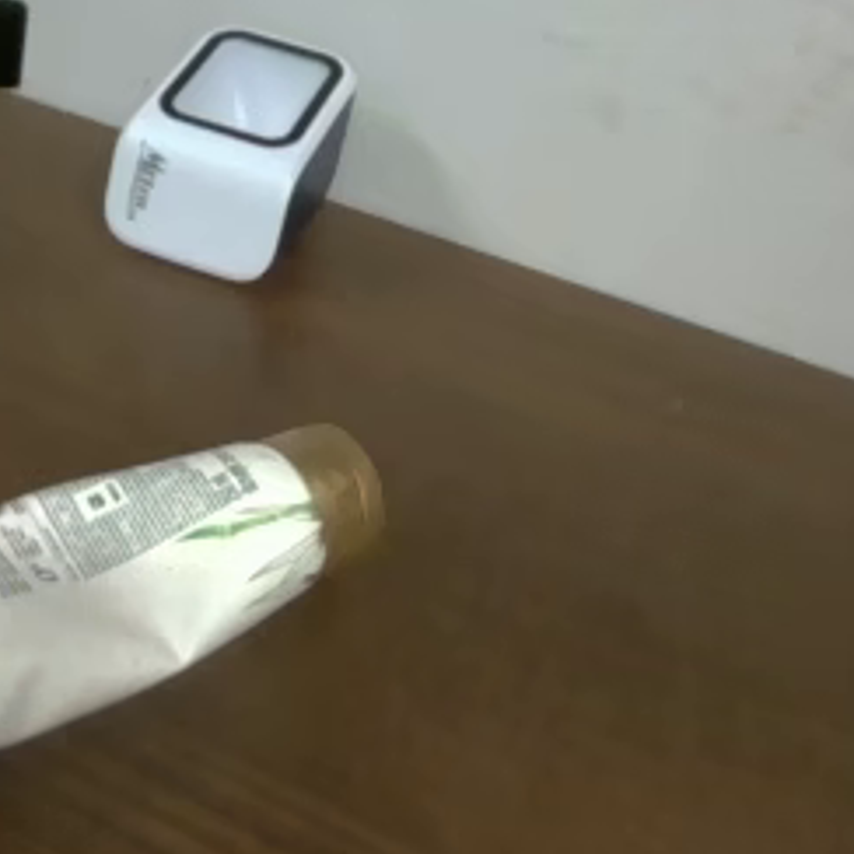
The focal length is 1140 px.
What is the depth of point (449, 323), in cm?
56.2
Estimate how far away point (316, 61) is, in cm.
59.8
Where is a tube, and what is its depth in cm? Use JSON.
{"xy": [54, 607], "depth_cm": 29.2}
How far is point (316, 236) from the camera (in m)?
0.624
